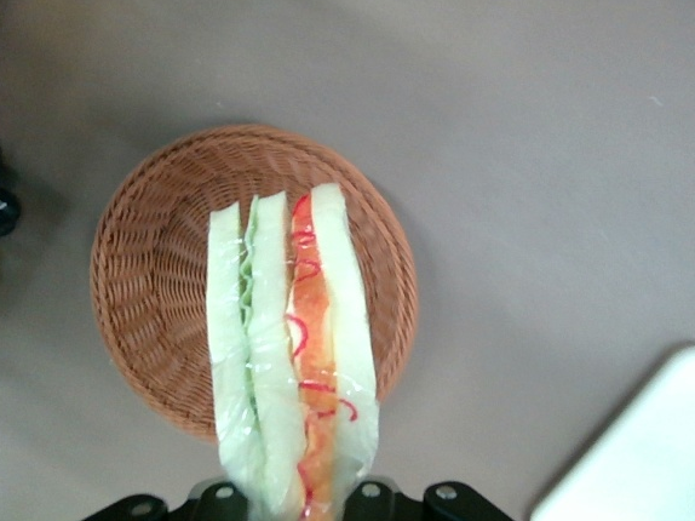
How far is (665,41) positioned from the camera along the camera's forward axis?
0.385 metres

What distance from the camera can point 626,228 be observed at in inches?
16.34

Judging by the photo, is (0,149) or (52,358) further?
(52,358)

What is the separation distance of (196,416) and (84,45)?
360 millimetres

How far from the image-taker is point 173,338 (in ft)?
1.540

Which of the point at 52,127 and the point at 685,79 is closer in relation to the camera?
the point at 685,79

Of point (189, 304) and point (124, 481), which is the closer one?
point (189, 304)

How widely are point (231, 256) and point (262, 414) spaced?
0.175ft

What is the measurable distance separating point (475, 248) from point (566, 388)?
16.5 cm

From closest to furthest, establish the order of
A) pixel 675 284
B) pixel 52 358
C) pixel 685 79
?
pixel 685 79 → pixel 675 284 → pixel 52 358

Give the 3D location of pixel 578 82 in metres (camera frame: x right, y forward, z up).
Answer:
(0.198, 0.398, 0.152)

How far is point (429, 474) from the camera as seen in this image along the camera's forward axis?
48.2 cm

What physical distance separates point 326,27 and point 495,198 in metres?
0.213

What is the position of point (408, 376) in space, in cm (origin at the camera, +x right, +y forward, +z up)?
(6.1, 46.4, -11.5)

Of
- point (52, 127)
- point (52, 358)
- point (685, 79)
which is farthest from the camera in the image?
point (52, 358)

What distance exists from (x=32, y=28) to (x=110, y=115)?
0.103 m

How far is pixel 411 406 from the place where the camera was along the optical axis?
470mm

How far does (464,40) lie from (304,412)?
14.92 inches

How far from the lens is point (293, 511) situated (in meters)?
0.111

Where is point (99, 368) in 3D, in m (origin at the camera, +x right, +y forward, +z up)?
(-0.262, 0.501, -0.115)

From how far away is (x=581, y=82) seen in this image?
0.398 meters

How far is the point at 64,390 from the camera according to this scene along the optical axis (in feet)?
1.676

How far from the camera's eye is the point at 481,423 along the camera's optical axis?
1.526 ft
